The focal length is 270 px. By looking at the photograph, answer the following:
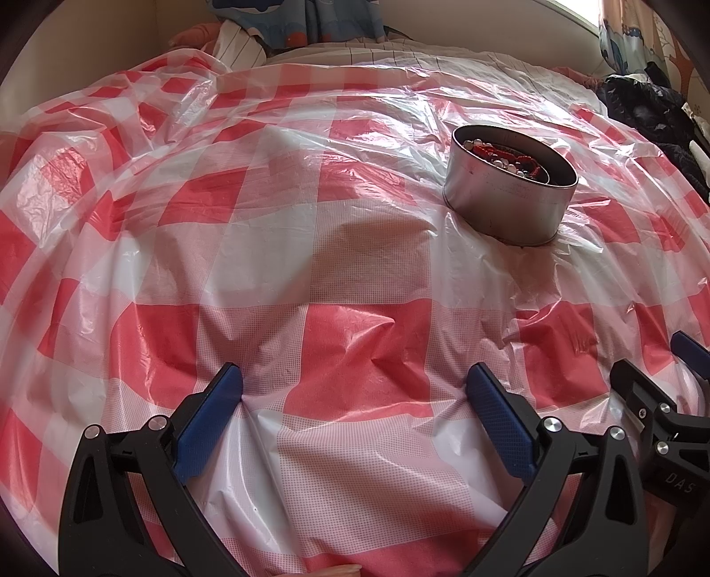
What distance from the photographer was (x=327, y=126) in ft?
0.748

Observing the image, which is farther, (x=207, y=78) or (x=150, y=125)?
(x=207, y=78)

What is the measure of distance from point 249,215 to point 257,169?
0.149 feet

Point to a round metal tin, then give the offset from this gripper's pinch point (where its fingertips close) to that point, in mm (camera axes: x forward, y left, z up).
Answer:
(505, 199), offset (8, -91, 89)

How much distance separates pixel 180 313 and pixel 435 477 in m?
0.132

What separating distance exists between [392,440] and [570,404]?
0.090 m

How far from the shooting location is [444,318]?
0.110 meters

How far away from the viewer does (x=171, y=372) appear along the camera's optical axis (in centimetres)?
10.1

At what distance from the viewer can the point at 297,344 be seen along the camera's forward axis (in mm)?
108

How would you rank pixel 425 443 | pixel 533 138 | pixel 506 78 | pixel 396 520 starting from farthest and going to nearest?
pixel 506 78 > pixel 533 138 > pixel 425 443 > pixel 396 520

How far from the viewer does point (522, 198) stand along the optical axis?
13.3cm

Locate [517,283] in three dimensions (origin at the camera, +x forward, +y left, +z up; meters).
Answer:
(0.131, -0.090, 0.004)

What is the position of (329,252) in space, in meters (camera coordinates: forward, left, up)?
(0.125, 0.011, 0.017)

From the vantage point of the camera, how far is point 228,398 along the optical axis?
0.304ft

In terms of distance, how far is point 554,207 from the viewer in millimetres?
131

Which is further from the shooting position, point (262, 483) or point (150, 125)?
point (150, 125)

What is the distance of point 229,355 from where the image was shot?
4.32 inches

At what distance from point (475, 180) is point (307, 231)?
10.7 cm
